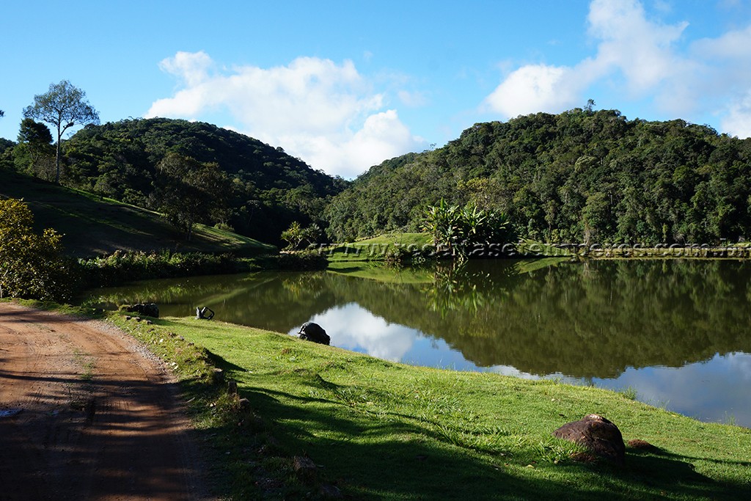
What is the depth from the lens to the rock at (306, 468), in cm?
460.5
